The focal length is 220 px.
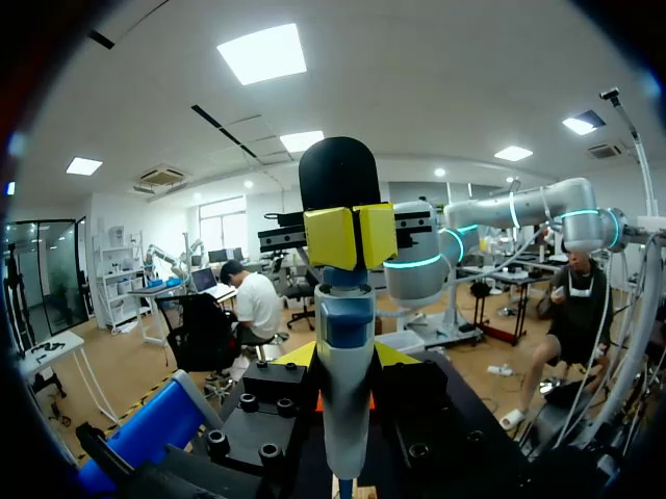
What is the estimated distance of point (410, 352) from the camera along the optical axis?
1608 millimetres

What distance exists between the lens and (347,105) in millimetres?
2000

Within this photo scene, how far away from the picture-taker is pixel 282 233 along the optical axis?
16.2 cm

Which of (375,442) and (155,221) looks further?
(155,221)

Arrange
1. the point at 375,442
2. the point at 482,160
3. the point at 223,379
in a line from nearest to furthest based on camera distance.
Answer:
the point at 375,442, the point at 223,379, the point at 482,160

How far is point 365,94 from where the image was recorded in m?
1.79

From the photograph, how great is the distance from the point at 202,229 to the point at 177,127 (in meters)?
4.01

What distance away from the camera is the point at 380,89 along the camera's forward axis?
5.602 feet

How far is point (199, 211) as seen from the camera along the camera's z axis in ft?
16.58

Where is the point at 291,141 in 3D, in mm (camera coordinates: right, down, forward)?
(-726, -1665, 2731)

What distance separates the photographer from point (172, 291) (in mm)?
2311

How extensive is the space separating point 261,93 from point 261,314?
2052mm

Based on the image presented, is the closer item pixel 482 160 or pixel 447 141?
pixel 447 141

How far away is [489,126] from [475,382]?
307.2 centimetres

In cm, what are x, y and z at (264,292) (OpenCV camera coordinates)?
(-65.5, 27.1, 174.9)

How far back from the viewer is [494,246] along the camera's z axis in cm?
371.2

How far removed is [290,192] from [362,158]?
5353 mm

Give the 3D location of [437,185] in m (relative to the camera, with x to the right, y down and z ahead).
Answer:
(2.511, -1.996, 5.299)

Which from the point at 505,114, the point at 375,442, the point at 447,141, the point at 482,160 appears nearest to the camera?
the point at 375,442

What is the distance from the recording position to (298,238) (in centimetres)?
16.2

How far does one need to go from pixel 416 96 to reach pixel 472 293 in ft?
10.52

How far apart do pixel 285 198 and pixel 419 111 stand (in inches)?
150.82

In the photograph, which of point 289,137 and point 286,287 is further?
point 286,287
